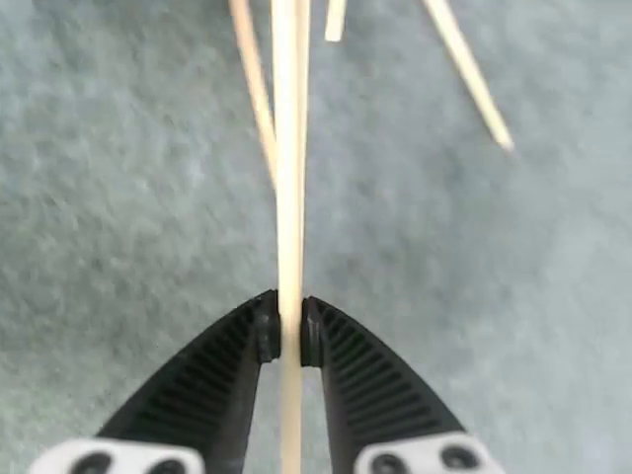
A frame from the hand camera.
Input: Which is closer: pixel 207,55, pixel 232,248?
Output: pixel 207,55
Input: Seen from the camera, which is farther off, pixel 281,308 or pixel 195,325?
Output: pixel 195,325
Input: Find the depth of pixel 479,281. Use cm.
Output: 32.2 cm
